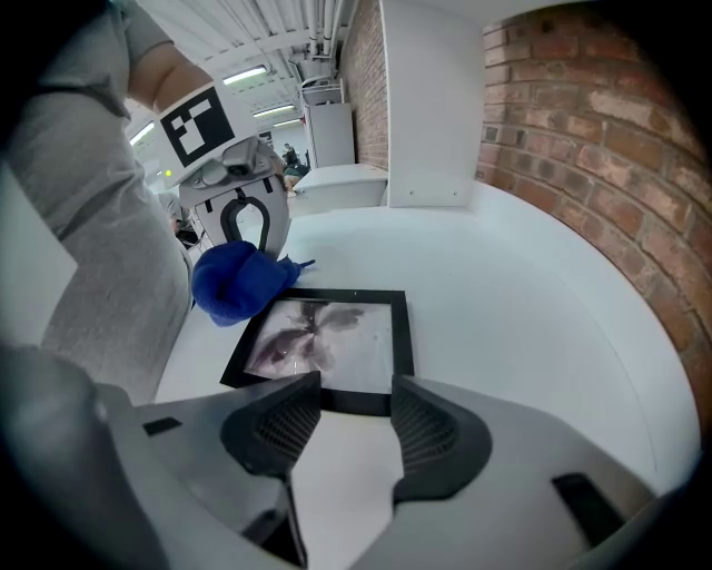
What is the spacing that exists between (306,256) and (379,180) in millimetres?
809

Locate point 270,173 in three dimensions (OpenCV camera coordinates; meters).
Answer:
(-0.082, -0.113, 0.133)

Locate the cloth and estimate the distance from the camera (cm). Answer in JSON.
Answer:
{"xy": [236, 285], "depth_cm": 12.4}

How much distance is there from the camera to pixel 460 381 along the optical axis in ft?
0.37

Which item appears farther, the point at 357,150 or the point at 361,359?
the point at 357,150

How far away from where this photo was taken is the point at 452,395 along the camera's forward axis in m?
0.07

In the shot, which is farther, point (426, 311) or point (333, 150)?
point (333, 150)

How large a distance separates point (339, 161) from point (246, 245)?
2.21m

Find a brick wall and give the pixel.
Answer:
[600,133]

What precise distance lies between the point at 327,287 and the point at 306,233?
170 mm

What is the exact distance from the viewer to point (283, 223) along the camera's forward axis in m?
0.16

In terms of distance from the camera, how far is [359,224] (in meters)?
0.32

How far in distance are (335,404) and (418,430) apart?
6.0 cm

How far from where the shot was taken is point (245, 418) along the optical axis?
47 millimetres

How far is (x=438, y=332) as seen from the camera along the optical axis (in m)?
0.15

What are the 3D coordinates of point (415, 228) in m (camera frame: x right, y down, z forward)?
(0.112, -0.115, 0.297)

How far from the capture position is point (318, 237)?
0.965 ft

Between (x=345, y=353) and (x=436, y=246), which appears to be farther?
(x=436, y=246)

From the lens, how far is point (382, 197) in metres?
0.87
